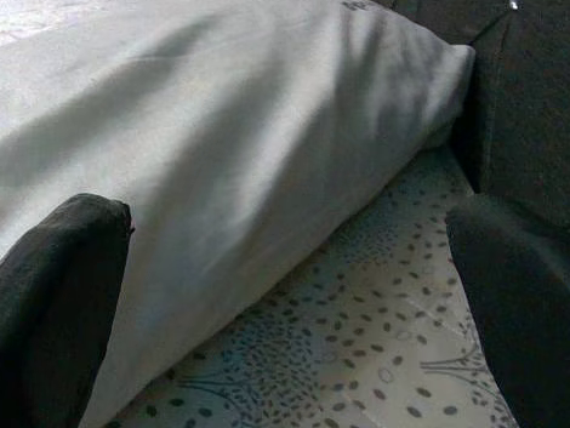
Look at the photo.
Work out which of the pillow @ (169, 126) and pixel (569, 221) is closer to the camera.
the pillow @ (169, 126)
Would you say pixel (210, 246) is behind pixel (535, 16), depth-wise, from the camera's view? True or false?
false
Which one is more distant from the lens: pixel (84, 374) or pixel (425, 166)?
pixel (425, 166)
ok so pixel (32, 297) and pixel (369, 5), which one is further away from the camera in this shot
pixel (369, 5)
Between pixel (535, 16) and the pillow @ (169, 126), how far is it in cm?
30.5 cm
